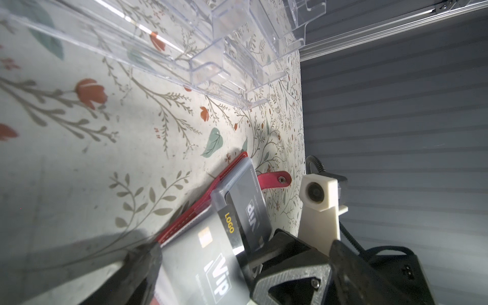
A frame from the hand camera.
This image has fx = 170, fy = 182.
What's the approach distance from the fingertips to the black cards at 218,272?
9 mm
sideways move needed to align with the black cards at 218,272?
left by 18 mm
Along the gripper's own up/down axis, how far is the black cards at 218,272 from the gripper's pointing line?
down by 35 mm
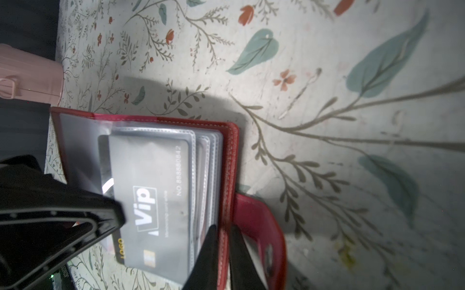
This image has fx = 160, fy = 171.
What's the approach distance from the fingertips to the Vip credit card at 151,200?
6 mm
sideways move needed to align with the Vip credit card at 151,200?
left by 43 mm
Along the gripper's own up/down axis, how far is the Vip credit card at 151,200 from the gripper's pointing line?
up by 19 mm
